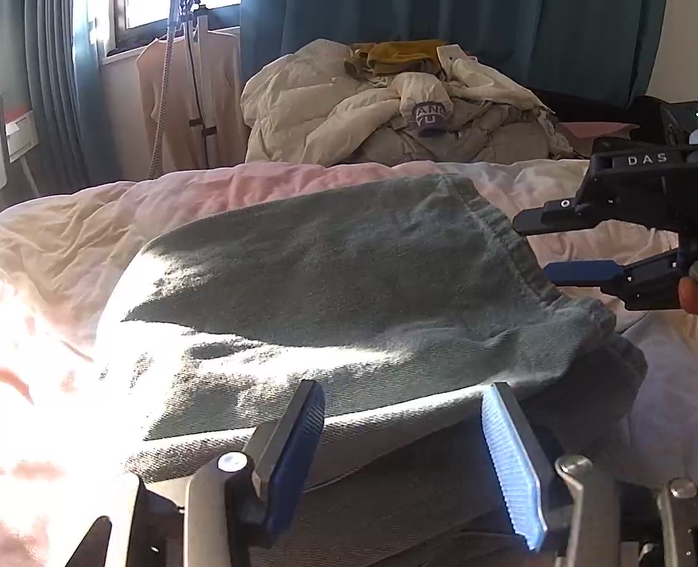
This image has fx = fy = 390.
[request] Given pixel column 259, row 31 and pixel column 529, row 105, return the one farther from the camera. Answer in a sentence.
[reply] My answer is pixel column 259, row 31.
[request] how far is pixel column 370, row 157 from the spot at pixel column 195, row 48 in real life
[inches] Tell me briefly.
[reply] Around 28.1 inches, point to point.
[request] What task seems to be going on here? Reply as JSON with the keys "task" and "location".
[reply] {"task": "folding or arranging a denim garment", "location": "on a bed"}
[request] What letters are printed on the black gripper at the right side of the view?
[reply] The letters "DAS" are printed on it in white.
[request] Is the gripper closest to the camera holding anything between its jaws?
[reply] No, its jaws are open with nothing clamped between them.
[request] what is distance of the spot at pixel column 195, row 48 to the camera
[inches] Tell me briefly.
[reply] Depth: 39.7 inches.
